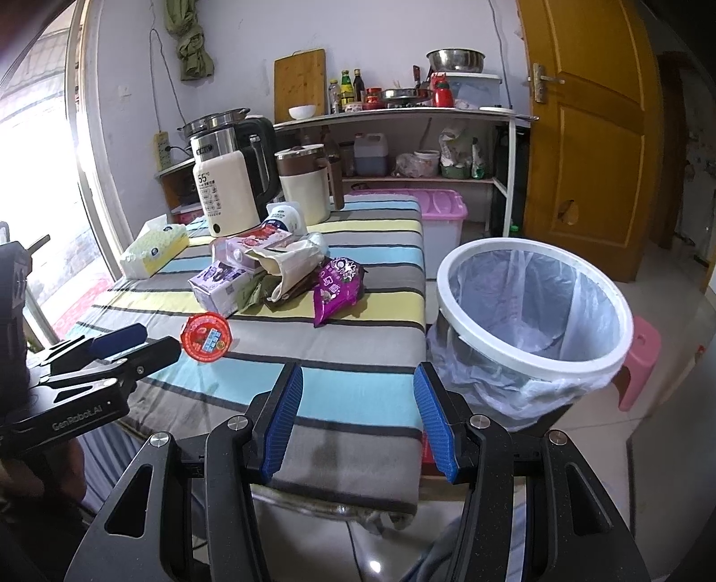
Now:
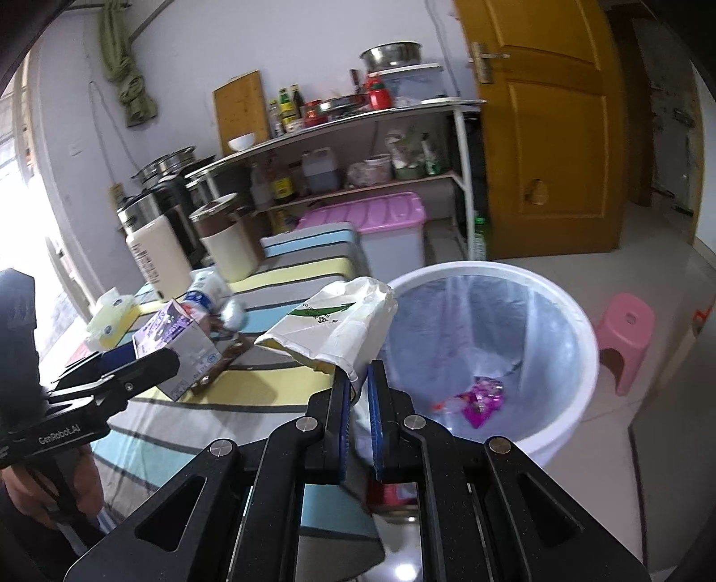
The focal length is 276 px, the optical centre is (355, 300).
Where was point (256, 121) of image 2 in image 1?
[314, 97]
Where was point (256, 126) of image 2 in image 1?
[313, 101]
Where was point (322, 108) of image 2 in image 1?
[386, 95]
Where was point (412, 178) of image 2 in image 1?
[457, 177]
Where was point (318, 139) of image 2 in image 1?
[375, 124]
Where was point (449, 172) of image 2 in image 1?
[492, 179]
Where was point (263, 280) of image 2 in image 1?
[339, 227]
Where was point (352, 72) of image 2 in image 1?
[415, 68]
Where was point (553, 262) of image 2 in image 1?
hidden
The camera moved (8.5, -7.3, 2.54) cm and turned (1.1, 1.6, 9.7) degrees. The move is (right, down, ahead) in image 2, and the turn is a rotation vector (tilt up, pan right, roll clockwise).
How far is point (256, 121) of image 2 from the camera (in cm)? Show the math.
In image 1: (314, 97)
Lens distortion: too large to triangulate
Depth ≈ 112.3 cm
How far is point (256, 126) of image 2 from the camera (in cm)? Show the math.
In image 1: (313, 101)
Lens distortion: too large to triangulate
Depth ≈ 113.8 cm
